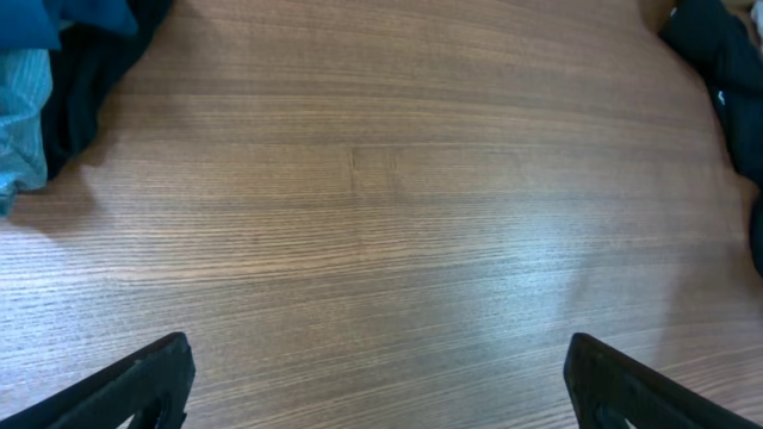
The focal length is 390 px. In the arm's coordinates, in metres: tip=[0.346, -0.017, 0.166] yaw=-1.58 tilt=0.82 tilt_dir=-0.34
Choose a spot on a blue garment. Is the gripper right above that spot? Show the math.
Blue garment: pixel (25, 63)
Where the gripper would land: (289, 341)
Error right in the image ≈ -0.152 m
Error up in the image ≈ 0.136 m
Image right, in the arm's axes = (cos(yaw), sin(yaw)) = (cos(-1.58), sin(-1.58)) = (-0.009, -1.000)
Image up, in the arm's axes = (-sin(yaw), cos(yaw)) = (1.000, -0.009)
Move = error right × image right + error up × image up = -0.152 × (-0.009, -1.000) + 0.136 × (1.000, -0.009) = (0.137, 0.151) m
Goal = tip + move = (0.346, -0.017) + (0.137, 0.151) = (0.483, 0.134) m
Length of the move = √(0.137² + 0.151²) = 0.204 m
Lined up (within 0.02 m)? 0.204 ≥ 0.02, so no
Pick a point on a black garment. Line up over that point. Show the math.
Black garment: pixel (99, 54)
Where the gripper would land: (289, 341)
Error right in the image ≈ -0.135 m
Error up in the image ≈ 0.168 m
Image right, in the arm's axes = (cos(yaw), sin(yaw)) = (cos(-1.58), sin(-1.58)) = (-0.009, -1.000)
Image up, in the arm's axes = (-sin(yaw), cos(yaw)) = (1.000, -0.009)
Move = error right × image right + error up × image up = -0.135 × (-0.009, -1.000) + 0.168 × (1.000, -0.009) = (0.169, 0.133) m
Goal = tip + move = (0.346, -0.017) + (0.169, 0.133) = (0.515, 0.116) m
Length of the move = √(0.169² + 0.133²) = 0.215 m
Lined up before moving (within 0.02 m)? 0.215 ≥ 0.02, so no
